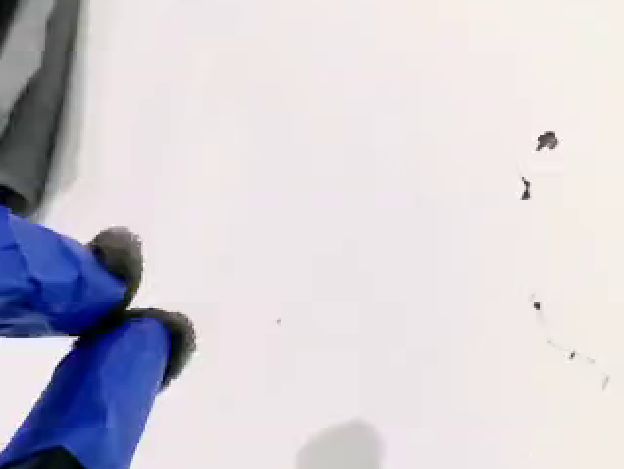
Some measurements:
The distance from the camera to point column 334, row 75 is 202 millimeters.
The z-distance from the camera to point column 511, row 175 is 151 millimeters.
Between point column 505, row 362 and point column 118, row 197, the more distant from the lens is point column 118, row 197.
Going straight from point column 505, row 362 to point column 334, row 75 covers 87 millimeters.
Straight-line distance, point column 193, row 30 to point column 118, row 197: 57 millimeters.
